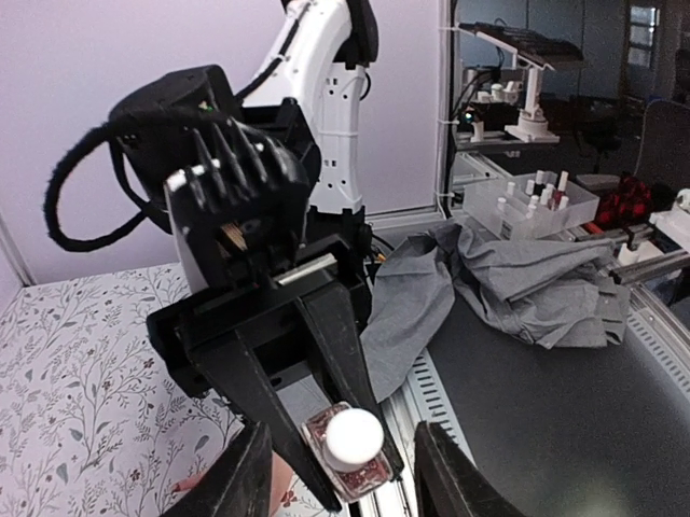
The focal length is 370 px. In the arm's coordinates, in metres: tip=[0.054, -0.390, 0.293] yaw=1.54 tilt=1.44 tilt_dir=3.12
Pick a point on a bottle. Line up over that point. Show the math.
Bottle: pixel (350, 469)
Spot straight below the gripper: (343, 444)
Gap right in the picture ≈ 0.001 m
Gap up in the picture ≈ -0.002 m
Picture right, in the arm's axes = (cos(yaw), sin(yaw)) = (cos(1.54), sin(1.54)) = (0.031, 1.000)
Picture up, in the arm's axes = (-sin(yaw), cos(yaw)) = (-1.000, 0.031)
Move = gap right × picture right + gap up × picture up = 0.001 × (0.031, 1.000) + (-0.002) × (-1.000, 0.031) = (0.002, 0.001) m
Target = tip + move = (0.054, -0.390) + (0.002, 0.001) = (0.056, -0.389) m
Distance to move = √(0.002² + 0.001²) = 0.002 m
Lined up already (within 0.02 m)? 0.002 < 0.02, so yes
